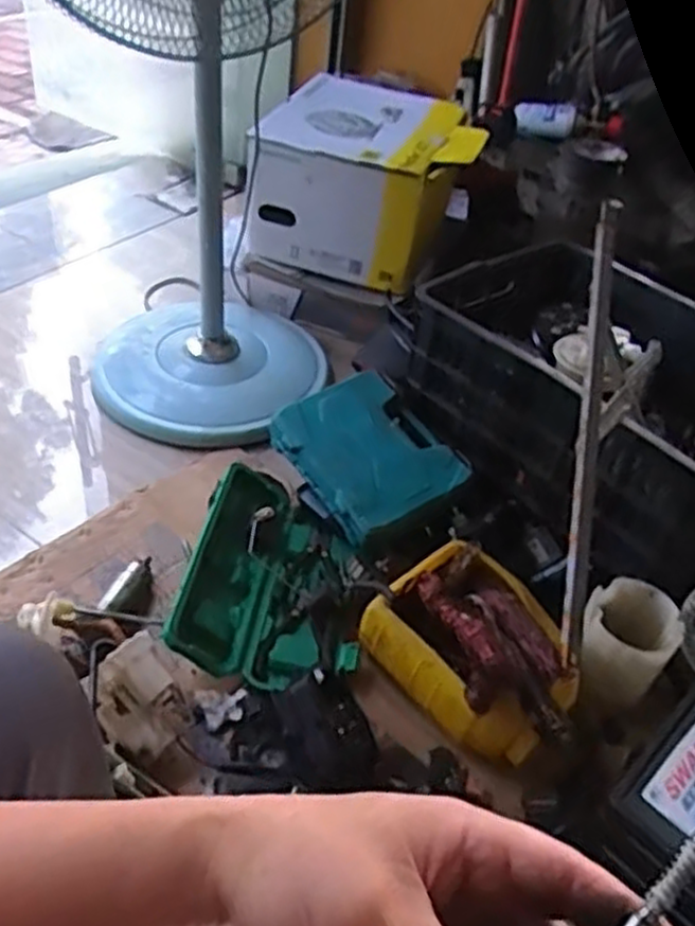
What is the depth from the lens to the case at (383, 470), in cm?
111.6
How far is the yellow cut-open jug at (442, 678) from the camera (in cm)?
87.1
